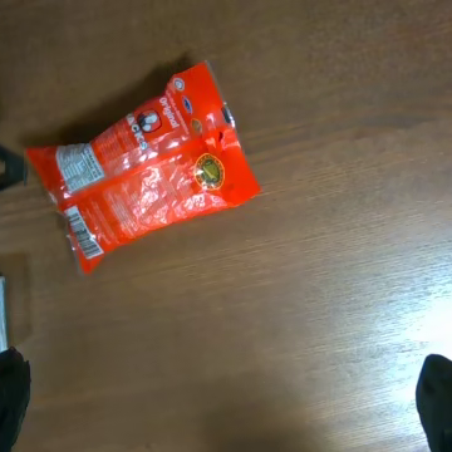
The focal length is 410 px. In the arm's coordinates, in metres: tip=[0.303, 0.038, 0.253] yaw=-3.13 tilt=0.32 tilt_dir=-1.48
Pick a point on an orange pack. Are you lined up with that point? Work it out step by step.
Orange pack: at (158, 173)
Where the gripper would land: (231, 234)
Offset right in the picture ≈ -0.055 m
Offset up in the picture ≈ 0.051 m
Picture right, in the arm's axes = (cos(yaw), sin(yaw)) = (cos(-3.13), sin(-3.13)) = (-1.000, -0.012)
Picture up, in the arm's axes = (-sin(yaw), cos(yaw)) = (0.012, -1.000)
Move = offset right × picture right + offset up × picture up = -0.055 × (-1.000, -0.012) + 0.051 × (0.012, -1.000) = (0.056, -0.050) m
Target = tip + move = (0.303, 0.038) + (0.056, -0.050) = (0.359, -0.012) m
Distance to move = √(0.056² + (-0.050)²) = 0.075 m
Lined up (within 0.02 m)? 0.075 ≥ 0.02, so no
